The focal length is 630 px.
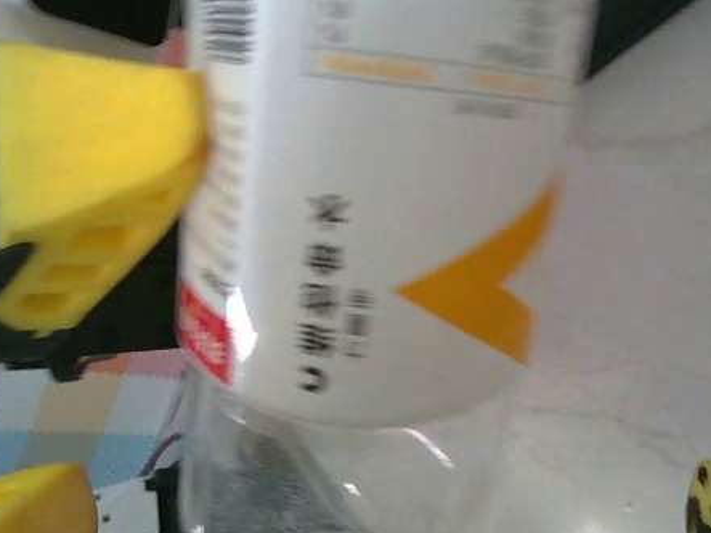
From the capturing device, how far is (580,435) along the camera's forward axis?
15.51 inches

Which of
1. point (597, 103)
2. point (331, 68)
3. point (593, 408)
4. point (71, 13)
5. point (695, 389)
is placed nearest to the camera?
point (331, 68)

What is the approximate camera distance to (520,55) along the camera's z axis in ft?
0.263

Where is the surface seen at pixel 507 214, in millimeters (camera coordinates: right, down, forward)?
(21, -7, 86)

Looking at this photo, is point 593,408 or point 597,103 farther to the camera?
point 597,103

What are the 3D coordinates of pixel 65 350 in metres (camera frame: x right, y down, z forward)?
(-0.070, 0.020, 0.156)

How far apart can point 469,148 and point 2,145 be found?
0.071 metres

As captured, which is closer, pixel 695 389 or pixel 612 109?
pixel 695 389

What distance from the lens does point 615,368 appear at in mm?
385

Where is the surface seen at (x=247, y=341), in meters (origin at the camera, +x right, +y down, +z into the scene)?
(-0.015, 0.010, 0.089)

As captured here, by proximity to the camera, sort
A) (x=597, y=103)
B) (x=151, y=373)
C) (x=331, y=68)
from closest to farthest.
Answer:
(x=331, y=68), (x=597, y=103), (x=151, y=373)

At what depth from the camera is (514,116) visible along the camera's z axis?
82mm

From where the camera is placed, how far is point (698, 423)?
0.341 meters

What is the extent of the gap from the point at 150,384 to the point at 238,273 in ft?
2.624

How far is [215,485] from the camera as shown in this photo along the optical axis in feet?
0.378

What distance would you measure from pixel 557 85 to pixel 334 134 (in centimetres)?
3.1

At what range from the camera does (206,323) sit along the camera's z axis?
9.6 centimetres

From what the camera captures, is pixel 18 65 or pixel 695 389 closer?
pixel 18 65

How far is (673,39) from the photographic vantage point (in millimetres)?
398

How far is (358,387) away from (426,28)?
0.159 ft

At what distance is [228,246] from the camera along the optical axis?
89 mm

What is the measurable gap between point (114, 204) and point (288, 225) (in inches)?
1.28

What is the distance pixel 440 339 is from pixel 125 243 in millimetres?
58
